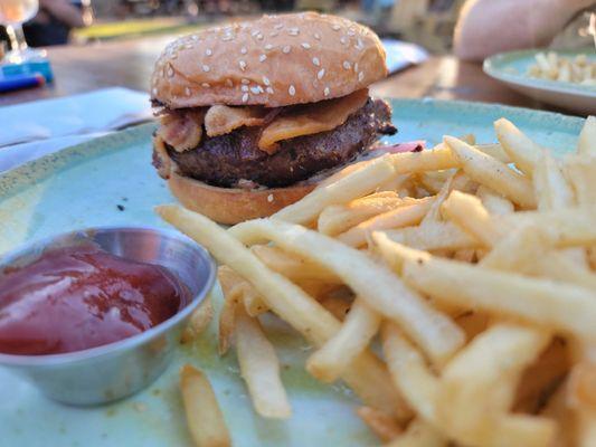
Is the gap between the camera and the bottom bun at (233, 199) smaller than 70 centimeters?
yes
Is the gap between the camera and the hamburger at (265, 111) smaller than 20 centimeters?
no
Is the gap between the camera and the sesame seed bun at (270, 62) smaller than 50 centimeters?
yes
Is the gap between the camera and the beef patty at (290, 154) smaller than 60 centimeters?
yes
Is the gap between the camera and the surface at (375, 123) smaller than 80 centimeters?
yes
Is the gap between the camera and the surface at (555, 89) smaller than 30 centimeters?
no
